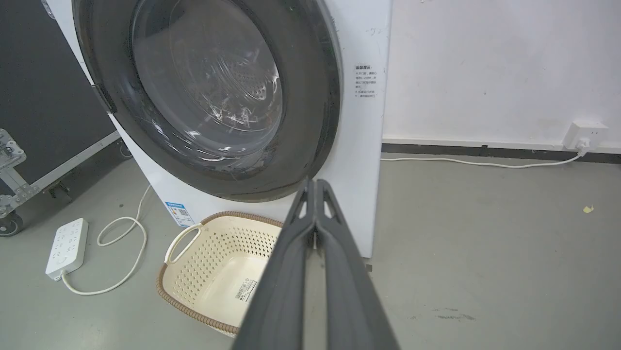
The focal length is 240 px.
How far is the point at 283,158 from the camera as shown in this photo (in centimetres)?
42.7

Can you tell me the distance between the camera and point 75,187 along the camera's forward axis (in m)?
1.081

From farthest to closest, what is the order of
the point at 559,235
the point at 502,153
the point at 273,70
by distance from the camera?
the point at 502,153
the point at 559,235
the point at 273,70

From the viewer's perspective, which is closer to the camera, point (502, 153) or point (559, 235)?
point (559, 235)

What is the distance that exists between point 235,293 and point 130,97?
50.1 centimetres

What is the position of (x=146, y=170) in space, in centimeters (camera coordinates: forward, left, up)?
(62.6, 43.1, 0.5)

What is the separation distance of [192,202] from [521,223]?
0.938 metres

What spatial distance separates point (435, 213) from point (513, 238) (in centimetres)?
20.2

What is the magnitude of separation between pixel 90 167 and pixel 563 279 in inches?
74.64

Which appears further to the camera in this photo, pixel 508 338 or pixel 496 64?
pixel 496 64

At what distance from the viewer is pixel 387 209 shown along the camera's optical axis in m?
0.767

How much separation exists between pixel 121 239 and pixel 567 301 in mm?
1255

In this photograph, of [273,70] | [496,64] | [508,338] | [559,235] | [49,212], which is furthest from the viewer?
[49,212]

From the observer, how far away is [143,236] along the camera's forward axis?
0.794 meters

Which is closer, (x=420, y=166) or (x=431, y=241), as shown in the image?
(x=431, y=241)

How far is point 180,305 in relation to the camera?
0.433 meters

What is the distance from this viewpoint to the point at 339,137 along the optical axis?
0.411 metres

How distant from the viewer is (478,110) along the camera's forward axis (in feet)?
2.684

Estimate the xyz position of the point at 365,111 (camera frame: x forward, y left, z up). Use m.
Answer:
(0.371, -0.089, 0.096)

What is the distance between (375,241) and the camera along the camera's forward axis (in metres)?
0.680

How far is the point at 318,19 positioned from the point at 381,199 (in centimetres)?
64.1

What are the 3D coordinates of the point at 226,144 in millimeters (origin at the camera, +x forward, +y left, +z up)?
(523, 179, 62)

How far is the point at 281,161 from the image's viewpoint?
432 millimetres
